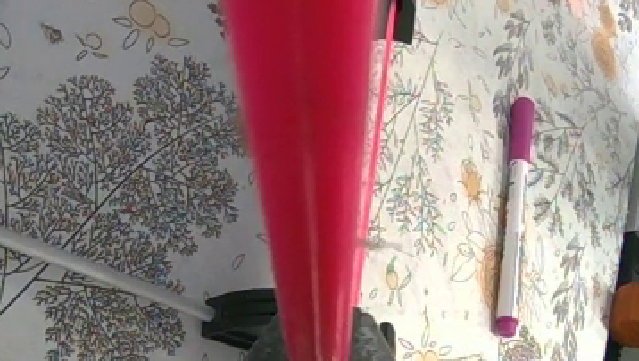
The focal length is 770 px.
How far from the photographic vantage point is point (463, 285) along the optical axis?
36.1cm

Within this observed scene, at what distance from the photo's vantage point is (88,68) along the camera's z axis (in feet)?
0.794

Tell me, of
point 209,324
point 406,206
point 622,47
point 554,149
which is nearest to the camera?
point 209,324

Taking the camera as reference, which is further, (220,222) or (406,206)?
(406,206)

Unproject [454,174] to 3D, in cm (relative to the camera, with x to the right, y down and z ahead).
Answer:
(6.7, -0.3, 38.0)

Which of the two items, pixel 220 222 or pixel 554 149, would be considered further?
pixel 554 149

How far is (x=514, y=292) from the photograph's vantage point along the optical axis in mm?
381

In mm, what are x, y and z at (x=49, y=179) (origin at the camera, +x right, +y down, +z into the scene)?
(-78, 0, 222)

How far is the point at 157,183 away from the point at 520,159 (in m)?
0.236

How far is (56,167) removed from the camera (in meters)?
0.225

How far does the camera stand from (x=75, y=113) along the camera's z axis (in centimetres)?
23.4

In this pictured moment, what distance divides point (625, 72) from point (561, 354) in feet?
0.902

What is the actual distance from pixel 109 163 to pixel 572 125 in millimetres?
346

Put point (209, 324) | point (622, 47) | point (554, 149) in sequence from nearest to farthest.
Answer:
1. point (209, 324)
2. point (554, 149)
3. point (622, 47)

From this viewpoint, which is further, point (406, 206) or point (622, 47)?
point (622, 47)

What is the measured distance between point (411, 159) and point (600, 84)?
25.5 centimetres

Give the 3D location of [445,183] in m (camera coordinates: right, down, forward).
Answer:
(0.061, 0.002, 0.371)

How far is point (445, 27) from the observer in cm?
40.8

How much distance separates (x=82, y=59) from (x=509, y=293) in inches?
9.29

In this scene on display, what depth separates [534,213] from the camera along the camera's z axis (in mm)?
430

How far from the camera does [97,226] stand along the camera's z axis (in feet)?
0.751

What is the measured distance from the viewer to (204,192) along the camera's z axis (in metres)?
0.263

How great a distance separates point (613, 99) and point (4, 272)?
472mm
